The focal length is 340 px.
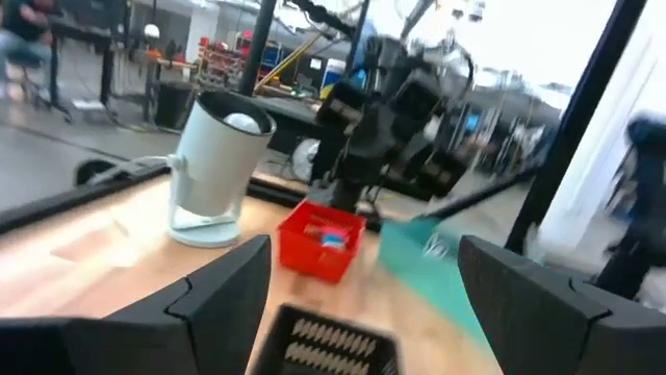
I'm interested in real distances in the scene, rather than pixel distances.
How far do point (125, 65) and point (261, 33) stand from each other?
3.71m

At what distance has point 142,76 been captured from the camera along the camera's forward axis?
405.0cm

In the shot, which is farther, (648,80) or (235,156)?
(648,80)

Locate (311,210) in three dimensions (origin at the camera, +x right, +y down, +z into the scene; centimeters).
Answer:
(-4.2, 3.5, 57.8)

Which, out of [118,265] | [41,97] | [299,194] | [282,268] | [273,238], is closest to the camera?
[118,265]

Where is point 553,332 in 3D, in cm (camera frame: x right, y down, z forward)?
(4.3, 2.8, 6.7)

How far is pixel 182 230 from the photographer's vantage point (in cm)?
46.0

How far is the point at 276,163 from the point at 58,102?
2.33 m

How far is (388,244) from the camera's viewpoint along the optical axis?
0.54 metres

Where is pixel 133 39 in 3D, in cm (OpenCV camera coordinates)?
(-229.8, -171.9, 378.9)

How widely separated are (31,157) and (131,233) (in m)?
2.80

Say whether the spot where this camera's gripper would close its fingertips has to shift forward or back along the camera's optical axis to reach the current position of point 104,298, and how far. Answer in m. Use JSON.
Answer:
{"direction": "forward", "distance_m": 0.212}

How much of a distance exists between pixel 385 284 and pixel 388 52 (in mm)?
422

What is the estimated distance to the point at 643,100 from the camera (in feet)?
9.20

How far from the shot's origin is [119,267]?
1.217 ft

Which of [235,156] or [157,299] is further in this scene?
[235,156]

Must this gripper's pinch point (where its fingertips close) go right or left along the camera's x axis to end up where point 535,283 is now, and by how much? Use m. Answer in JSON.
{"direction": "right", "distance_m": 0.033}

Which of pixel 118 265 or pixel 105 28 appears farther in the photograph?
pixel 105 28

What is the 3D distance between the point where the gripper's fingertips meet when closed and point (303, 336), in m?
0.23

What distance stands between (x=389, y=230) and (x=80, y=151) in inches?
124.59

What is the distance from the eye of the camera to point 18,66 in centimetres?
326.2

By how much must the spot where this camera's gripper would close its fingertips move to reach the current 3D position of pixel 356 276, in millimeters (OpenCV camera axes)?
(20, 108, 388)

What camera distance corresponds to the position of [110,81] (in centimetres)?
363.6

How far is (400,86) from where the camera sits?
429 mm

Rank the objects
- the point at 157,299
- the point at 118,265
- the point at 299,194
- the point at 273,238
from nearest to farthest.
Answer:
the point at 157,299
the point at 118,265
the point at 273,238
the point at 299,194

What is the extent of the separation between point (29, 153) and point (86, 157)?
13.42 inches

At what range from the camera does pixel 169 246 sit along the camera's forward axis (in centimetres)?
43.5
